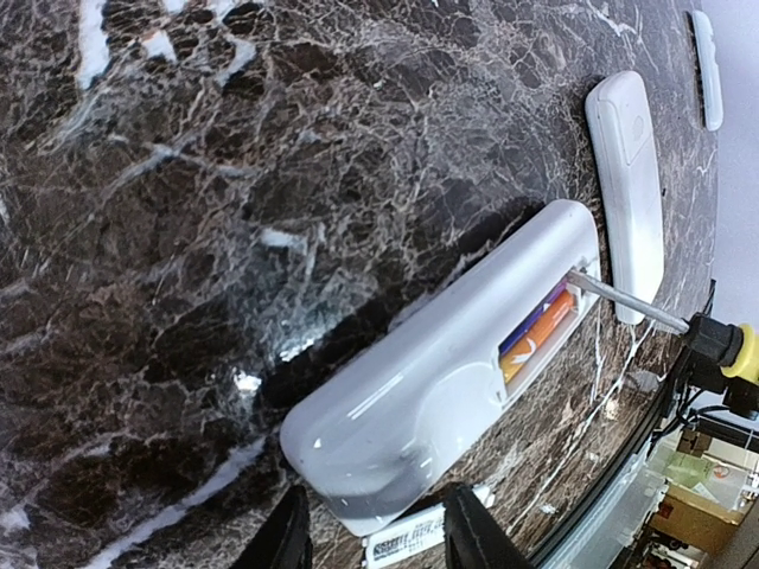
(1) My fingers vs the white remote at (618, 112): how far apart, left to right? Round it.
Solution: Right by 10 cm
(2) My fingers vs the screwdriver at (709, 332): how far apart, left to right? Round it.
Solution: Right by 11 cm
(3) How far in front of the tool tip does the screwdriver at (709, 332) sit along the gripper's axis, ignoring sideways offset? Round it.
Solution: 2 cm
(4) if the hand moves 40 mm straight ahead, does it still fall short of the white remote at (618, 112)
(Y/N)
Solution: Y
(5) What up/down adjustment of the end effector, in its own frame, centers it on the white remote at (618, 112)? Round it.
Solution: Up by 10 cm
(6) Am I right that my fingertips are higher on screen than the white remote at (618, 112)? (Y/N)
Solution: N
